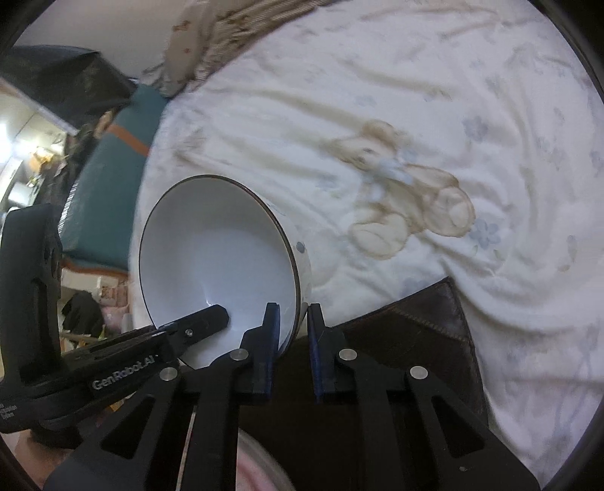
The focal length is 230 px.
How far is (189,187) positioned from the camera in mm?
142

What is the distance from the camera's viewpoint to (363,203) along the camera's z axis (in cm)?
18.7

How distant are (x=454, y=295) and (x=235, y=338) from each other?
15.7 centimetres

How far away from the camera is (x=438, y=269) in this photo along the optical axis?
0.140 metres

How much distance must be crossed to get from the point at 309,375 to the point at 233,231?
5.21 inches

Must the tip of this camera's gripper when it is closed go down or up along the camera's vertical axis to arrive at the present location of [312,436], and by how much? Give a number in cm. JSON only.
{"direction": "down", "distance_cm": 12.6}

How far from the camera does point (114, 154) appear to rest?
1.626 feet

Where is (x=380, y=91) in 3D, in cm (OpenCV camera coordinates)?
(8.8, -15.9, 18.0)

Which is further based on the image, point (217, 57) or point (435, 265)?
point (217, 57)

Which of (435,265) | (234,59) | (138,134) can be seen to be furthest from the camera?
(138,134)

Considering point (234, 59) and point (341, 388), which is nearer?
point (341, 388)

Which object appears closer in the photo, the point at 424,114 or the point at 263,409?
the point at 424,114

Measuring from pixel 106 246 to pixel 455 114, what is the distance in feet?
2.085

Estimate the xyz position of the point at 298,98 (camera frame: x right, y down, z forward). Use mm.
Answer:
(7, -196, 251)

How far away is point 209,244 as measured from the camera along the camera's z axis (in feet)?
0.543

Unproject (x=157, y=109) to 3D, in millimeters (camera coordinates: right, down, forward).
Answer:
(-571, -601, 728)

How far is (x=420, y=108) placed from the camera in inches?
6.02

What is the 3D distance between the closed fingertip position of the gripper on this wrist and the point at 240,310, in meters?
0.051

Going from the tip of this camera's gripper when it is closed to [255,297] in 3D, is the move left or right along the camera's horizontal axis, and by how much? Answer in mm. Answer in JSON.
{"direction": "left", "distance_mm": 27}

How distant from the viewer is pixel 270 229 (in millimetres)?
153

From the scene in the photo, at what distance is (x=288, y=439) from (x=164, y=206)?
0.744ft

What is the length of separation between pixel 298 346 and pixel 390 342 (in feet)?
0.258

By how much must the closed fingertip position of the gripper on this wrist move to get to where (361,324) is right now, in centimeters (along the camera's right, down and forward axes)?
(5.1, 1.9, 3.6)

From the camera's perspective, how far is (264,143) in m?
0.272

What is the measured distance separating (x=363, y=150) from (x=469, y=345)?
17.8 centimetres

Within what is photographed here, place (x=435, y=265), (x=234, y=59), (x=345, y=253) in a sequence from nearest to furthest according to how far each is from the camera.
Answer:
(x=435, y=265) < (x=345, y=253) < (x=234, y=59)

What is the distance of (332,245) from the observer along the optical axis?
0.195 meters
